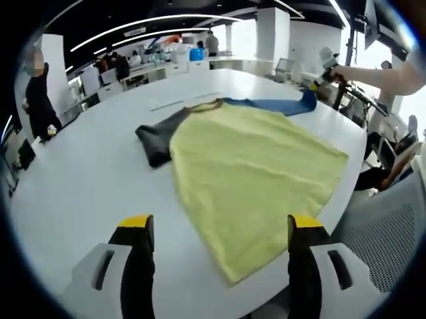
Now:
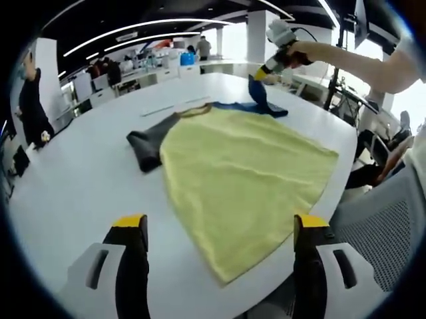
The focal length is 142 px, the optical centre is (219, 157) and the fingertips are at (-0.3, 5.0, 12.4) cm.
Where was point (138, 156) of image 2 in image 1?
[147, 151]
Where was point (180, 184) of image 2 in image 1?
[189, 180]
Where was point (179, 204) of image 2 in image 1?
[188, 201]
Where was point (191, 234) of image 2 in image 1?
[200, 233]
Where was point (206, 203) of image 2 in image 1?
[216, 201]
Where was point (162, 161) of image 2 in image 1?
[172, 157]
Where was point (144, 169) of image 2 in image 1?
[153, 165]
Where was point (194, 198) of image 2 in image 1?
[204, 195]
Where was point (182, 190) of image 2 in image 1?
[192, 187]
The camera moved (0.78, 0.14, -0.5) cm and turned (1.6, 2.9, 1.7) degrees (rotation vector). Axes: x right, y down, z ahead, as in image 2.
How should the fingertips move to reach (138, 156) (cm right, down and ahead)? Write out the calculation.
Same point in image 1: (147, 151)
Lens distortion: too large to triangulate
Depth: about 26.6 cm
Right of the camera: about -17.1 cm
Down from the camera: about -0.3 cm
From the fingertips = (right, down, depth) - fingertips = (-17.1, -0.3, 26.6) - (-0.3, 5.0, 12.4) = (-16.8, -5.3, 14.2) cm
Between the fingers? no
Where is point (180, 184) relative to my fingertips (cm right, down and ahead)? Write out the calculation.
Same point in image 1: (189, 180)
Lens distortion: small
Corrected for the turn = (189, 180) rotated by (-1.6, -2.9, -1.7) degrees = (182, 185)
Disparity in x = 182 - 180 = 2 px, too small to triangulate
Depth: about 23.2 cm
Right of the camera: about -6.7 cm
Down from the camera: about 4.5 cm
From the fingertips = (right, down, depth) - fingertips = (-6.7, 4.5, 23.2) - (-0.3, 5.0, 12.4) = (-6.4, -0.5, 10.8) cm
Between the fingers? no
